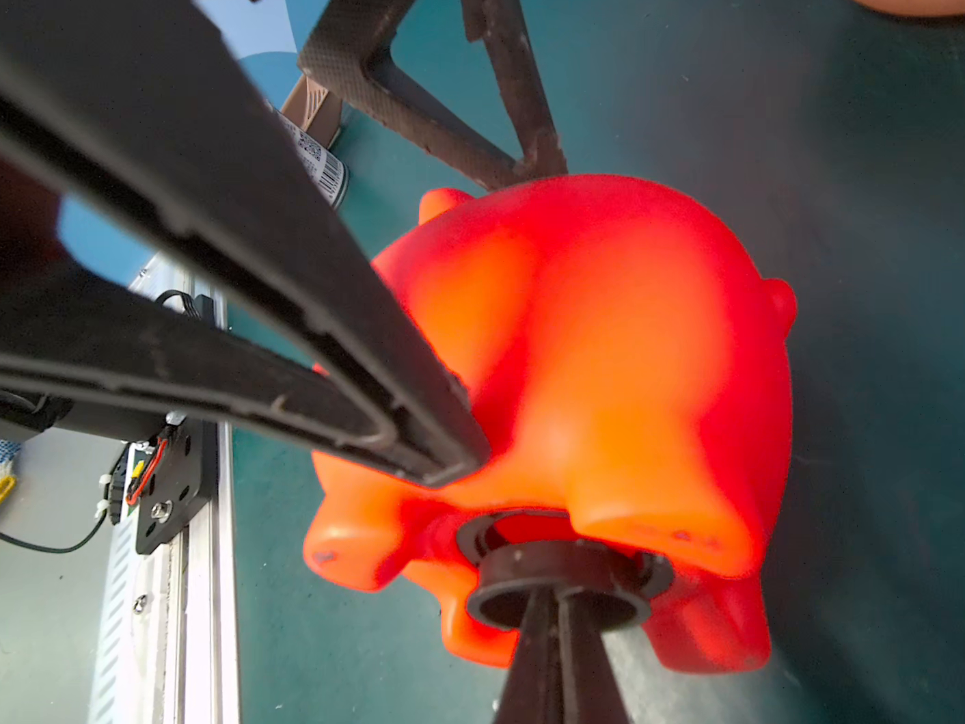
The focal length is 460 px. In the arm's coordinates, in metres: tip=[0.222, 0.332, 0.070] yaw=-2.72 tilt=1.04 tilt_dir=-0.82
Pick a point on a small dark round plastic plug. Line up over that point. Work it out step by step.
Small dark round plastic plug: pixel (608, 604)
Where the gripper would land: (643, 621)
Error right in the image ≈ 0.012 m (as if seen from straight overhead; perspective puts the point's pixel left of the landing spot)
Error up in the image ≈ 0.002 m
Image right, in the arm's axes = (cos(yaw), sin(yaw)) = (cos(-2.72), sin(-2.72)) = (-0.912, -0.409)
Image up, in the arm's axes = (-sin(yaw), cos(yaw)) = (0.409, -0.912)
Move = error right × image right + error up × image up = 0.012 × (-0.912, -0.409) + 0.002 × (0.409, -0.912) = (-0.010, -0.007) m
Target = tip + move = (0.222, 0.332) + (-0.010, -0.007) = (0.212, 0.325) m
Distance to move = √((-0.010)² + (-0.007)²) = 0.012 m
Lined up before the move (within 0.02 m)? 0.012 < 0.02, so yes
